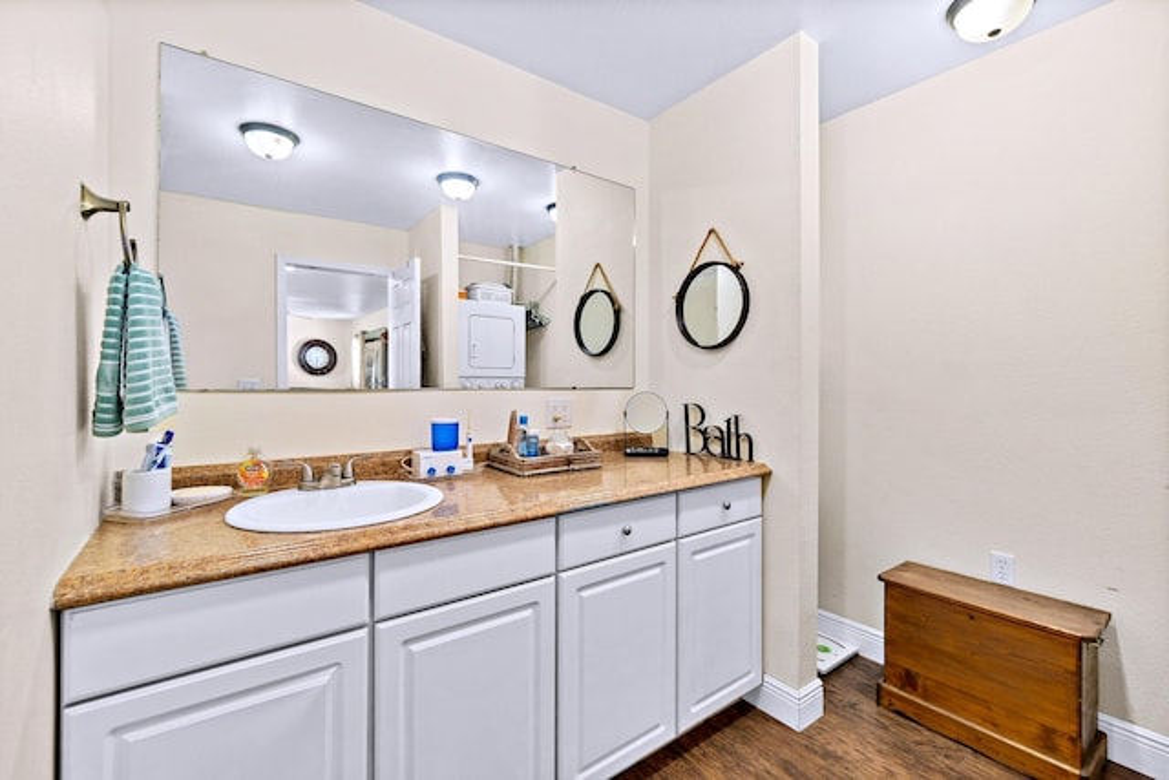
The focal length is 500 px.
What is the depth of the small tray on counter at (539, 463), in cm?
167.2
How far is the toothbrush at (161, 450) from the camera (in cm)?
112.8
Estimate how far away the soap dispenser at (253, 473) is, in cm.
133.6
